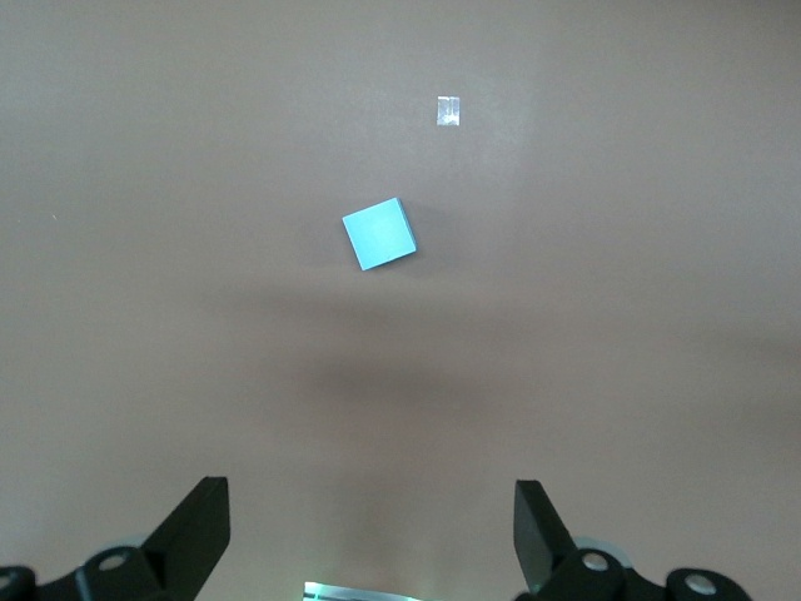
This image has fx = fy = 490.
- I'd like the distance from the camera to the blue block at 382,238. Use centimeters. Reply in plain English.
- From the lens, the blue block at 382,238 is about 51.9 centimeters away.
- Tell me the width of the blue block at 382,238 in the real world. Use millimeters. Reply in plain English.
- The physical width of the blue block at 382,238 comes out to 65 millimeters.
